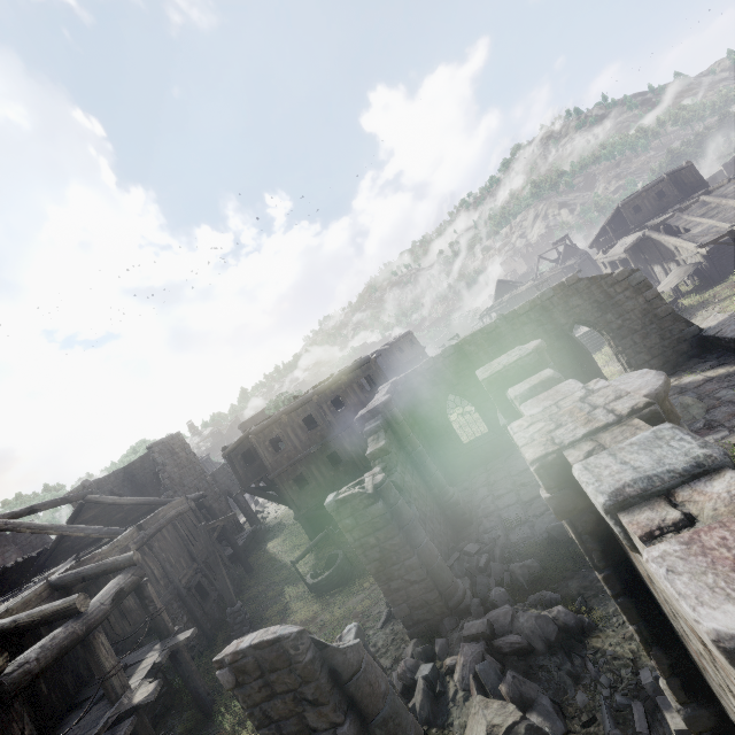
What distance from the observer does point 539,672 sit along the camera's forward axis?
6.90 m

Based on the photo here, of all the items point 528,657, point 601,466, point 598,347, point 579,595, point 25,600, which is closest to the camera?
point 601,466

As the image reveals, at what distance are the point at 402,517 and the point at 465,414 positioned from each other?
88.6 ft

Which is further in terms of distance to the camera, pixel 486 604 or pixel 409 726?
pixel 486 604

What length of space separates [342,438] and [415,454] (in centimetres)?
905

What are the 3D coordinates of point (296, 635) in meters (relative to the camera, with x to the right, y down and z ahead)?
(-0.93, 3.52, 4.83)

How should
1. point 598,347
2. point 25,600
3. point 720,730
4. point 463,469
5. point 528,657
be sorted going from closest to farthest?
point 720,730, point 528,657, point 25,600, point 463,469, point 598,347

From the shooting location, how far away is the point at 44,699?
9117 mm

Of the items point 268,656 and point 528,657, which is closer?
point 268,656

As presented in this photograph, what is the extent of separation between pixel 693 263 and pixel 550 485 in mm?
36904

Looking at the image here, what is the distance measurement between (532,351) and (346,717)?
699 cm

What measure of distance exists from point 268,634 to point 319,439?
18.1 m

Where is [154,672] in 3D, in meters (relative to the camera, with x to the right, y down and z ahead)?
(-5.60, 8.01, 9.66)

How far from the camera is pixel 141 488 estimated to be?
1240 inches

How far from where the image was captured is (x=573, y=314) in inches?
672

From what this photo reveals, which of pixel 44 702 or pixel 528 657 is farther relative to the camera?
pixel 44 702

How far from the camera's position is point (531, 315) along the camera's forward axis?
1742 centimetres

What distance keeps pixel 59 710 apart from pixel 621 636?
1335 centimetres

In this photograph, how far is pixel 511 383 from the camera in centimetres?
813

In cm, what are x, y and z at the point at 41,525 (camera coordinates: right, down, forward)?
(-1350, 655, 1524)

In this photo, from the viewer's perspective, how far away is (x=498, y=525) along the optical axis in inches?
532

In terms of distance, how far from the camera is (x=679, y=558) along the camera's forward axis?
191 cm

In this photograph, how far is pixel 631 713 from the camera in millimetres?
5703
